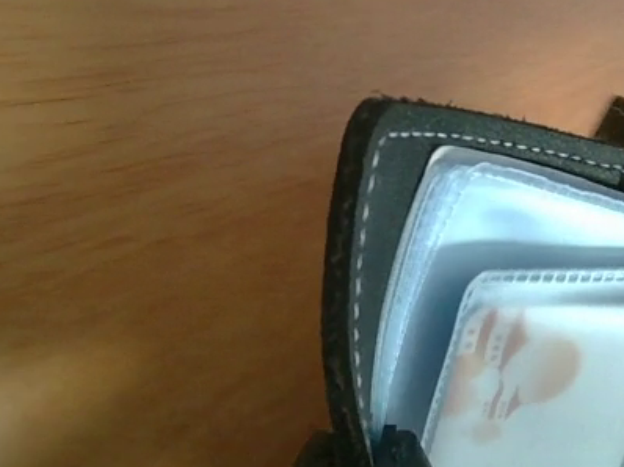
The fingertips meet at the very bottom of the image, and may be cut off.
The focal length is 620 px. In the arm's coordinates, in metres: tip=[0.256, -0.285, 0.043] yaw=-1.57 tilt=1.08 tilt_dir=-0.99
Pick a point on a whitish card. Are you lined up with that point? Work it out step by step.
Whitish card: pixel (566, 417)
Going straight down, the gripper lands at: (195, 430)
Error right in the picture: about 0.018 m
Error up in the picture: about 0.008 m
Picture right, in the arm's axes = (cos(yaw), sin(yaw)) = (cos(-1.57), sin(-1.57)) = (0.001, -1.000)
Picture up, in the arm's axes = (-sin(yaw), cos(yaw)) = (1.000, 0.001)
Move = error right * picture right + error up * picture up = 0.018 * (0.001, -1.000) + 0.008 * (1.000, 0.001) = (0.008, -0.018) m
Goal = tip + move = (0.256, -0.285) + (0.008, -0.018) = (0.264, -0.303) m
Distance to move = sqrt(0.008^2 + (-0.018)^2) = 0.01970 m
Lined up (within 0.02 m)? 0.01970 < 0.02, so yes
